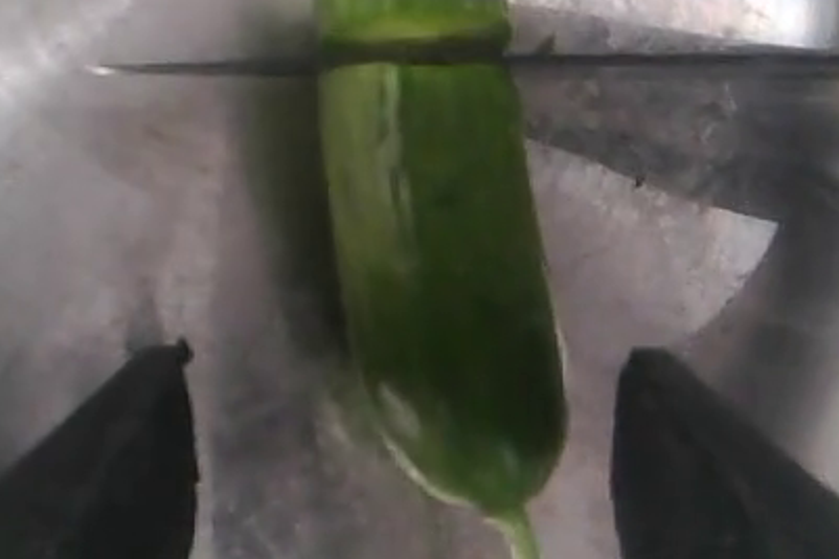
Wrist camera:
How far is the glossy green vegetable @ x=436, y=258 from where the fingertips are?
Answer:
approx. 2.4 centimetres
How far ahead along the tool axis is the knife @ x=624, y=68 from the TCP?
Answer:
approx. 4.0 centimetres
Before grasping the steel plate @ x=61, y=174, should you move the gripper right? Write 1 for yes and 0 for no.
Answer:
0
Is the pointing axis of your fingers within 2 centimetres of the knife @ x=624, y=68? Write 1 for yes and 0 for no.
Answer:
0
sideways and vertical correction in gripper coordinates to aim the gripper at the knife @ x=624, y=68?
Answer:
right 3.1 centimetres, up 3.1 centimetres
